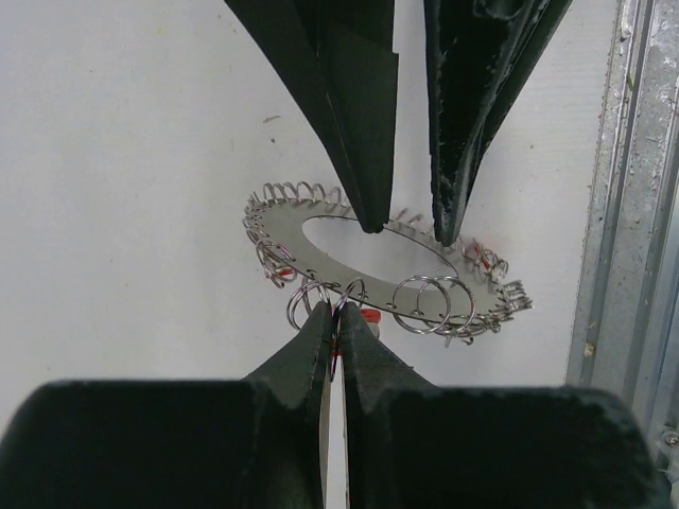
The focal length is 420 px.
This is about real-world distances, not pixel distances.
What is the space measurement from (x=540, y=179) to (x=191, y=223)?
0.935 ft

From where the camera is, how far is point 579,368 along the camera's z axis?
0.314 metres

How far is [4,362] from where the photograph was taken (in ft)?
1.593

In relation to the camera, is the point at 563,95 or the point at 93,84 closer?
the point at 563,95

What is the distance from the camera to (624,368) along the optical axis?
307mm

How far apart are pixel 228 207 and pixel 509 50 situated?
30.8cm

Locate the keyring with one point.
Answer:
(278, 220)

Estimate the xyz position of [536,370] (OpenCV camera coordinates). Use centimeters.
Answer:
(15.2, 8.7, 32.1)

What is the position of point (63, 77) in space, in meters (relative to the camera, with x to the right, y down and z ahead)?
(-0.247, -0.162, 0.367)

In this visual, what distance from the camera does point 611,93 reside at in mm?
266

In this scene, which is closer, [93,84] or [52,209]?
[93,84]

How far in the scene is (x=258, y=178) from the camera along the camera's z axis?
0.342m

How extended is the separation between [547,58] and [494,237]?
0.400 ft

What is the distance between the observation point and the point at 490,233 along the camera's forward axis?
0.304 meters

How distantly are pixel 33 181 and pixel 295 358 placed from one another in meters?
0.441

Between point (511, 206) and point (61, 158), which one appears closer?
point (511, 206)

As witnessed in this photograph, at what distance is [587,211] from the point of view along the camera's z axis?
28.5cm

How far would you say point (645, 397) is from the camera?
12.10 inches
